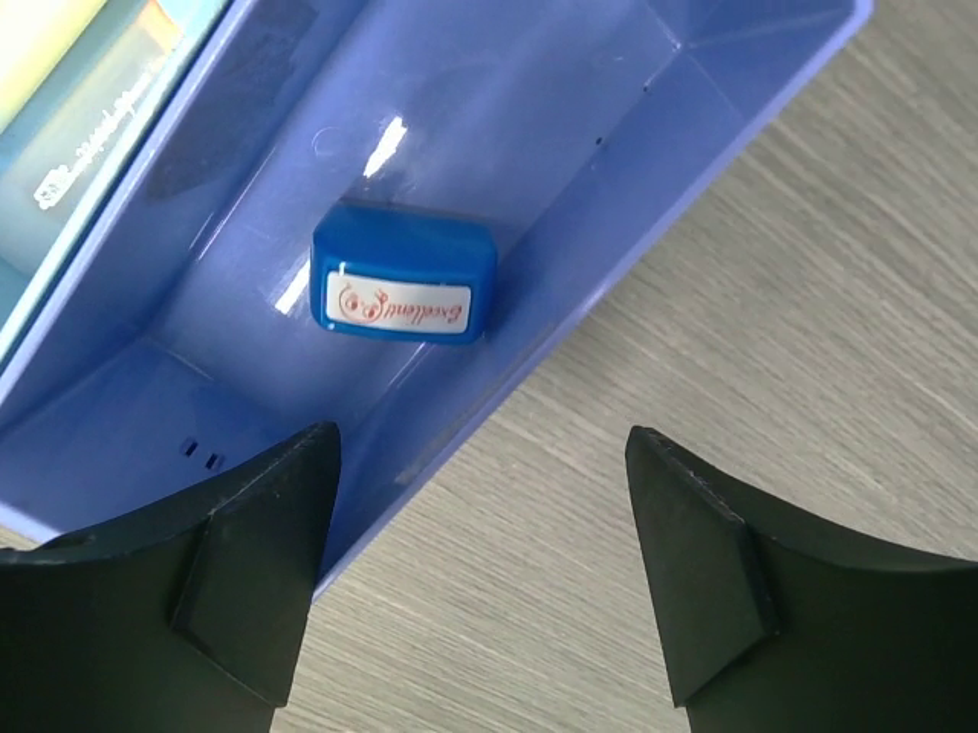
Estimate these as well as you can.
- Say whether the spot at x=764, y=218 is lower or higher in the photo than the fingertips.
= higher
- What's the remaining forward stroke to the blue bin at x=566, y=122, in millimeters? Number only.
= 73
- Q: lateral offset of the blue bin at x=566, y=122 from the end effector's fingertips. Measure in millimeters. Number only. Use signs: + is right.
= 23
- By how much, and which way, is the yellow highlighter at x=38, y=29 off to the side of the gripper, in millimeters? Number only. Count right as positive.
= -107
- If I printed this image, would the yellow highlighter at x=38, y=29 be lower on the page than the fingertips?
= no
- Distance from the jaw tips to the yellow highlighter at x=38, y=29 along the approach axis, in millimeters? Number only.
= 72
